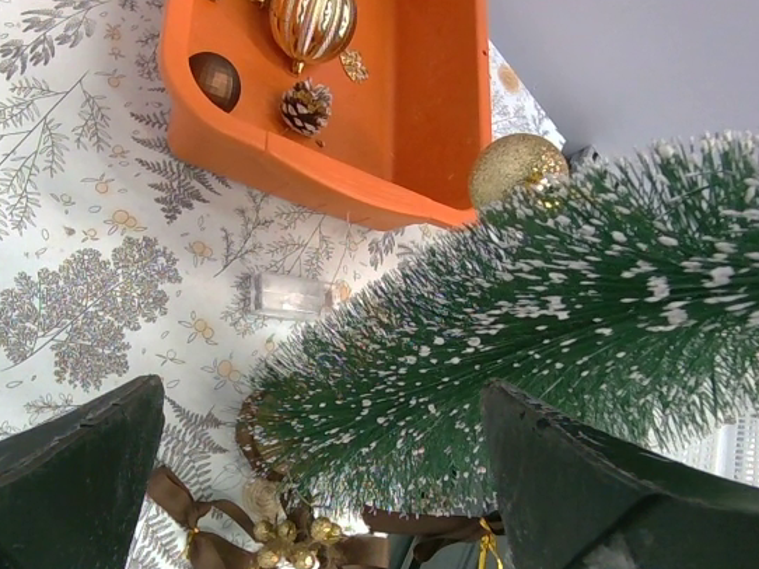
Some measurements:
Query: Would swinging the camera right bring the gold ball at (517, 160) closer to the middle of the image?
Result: yes
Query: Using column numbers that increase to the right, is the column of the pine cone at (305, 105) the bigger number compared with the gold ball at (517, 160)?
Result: no
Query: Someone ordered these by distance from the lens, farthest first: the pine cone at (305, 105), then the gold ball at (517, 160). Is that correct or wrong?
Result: correct
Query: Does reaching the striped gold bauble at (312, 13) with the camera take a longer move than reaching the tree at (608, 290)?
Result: yes
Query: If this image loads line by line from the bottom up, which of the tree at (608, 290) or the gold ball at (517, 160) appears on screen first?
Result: the tree
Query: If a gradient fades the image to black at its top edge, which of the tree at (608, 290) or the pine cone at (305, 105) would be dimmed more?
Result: the pine cone
